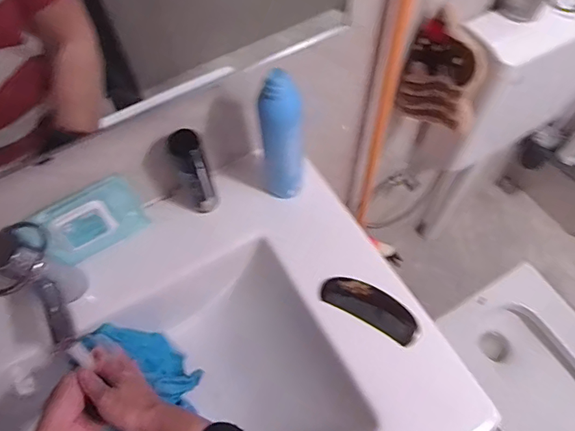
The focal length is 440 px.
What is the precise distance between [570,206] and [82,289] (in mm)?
1445

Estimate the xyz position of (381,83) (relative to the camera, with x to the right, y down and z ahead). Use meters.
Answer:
(0.155, -0.219, 0.734)

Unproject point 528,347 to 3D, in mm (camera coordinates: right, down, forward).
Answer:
(771, 424, 1420)

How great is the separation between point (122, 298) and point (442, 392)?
459mm

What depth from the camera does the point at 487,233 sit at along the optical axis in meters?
1.50

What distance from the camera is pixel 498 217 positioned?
1521mm

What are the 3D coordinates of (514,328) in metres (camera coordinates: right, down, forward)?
(0.745, 0.370, 1.454)

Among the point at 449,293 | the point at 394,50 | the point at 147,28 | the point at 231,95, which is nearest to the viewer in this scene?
the point at 231,95

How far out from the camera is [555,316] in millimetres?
1395

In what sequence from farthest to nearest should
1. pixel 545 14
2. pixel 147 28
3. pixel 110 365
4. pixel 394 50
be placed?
pixel 147 28 > pixel 545 14 > pixel 394 50 > pixel 110 365

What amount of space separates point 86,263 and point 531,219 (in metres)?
1.41

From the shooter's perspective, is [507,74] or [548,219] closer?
[507,74]

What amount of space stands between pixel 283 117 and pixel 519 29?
493 millimetres

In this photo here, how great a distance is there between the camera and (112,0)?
5.932ft

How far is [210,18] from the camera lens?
2013 millimetres

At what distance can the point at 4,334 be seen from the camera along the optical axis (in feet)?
1.93

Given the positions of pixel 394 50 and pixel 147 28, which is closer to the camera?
pixel 394 50

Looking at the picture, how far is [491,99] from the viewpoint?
2.551 feet

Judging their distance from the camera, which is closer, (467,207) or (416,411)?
(416,411)

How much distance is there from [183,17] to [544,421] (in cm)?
204.0

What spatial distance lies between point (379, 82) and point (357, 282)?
0.34 meters

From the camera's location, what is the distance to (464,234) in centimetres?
151.7

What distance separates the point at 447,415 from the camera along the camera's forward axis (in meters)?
0.52
